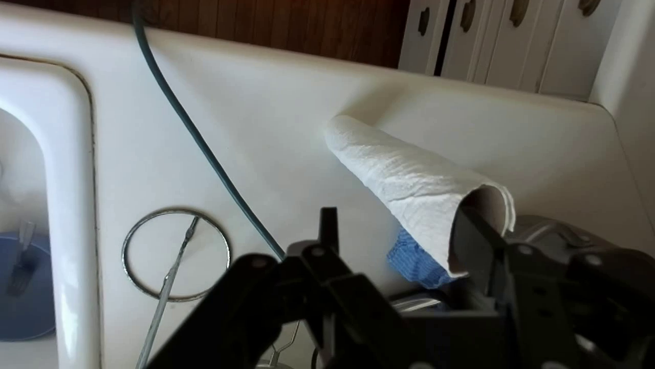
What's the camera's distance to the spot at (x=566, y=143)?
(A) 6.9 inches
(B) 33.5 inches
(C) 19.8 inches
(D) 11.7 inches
(C) 19.8 inches
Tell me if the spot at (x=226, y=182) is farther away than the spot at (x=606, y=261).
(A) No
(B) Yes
(B) Yes
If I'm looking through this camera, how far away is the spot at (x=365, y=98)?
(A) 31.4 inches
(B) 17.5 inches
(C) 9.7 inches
(B) 17.5 inches
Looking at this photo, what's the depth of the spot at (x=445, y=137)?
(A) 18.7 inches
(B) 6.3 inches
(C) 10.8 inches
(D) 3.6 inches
(A) 18.7 inches
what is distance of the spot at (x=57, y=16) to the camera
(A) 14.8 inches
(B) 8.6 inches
(A) 14.8 inches
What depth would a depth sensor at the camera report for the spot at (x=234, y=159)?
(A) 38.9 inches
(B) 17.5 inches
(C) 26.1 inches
(B) 17.5 inches
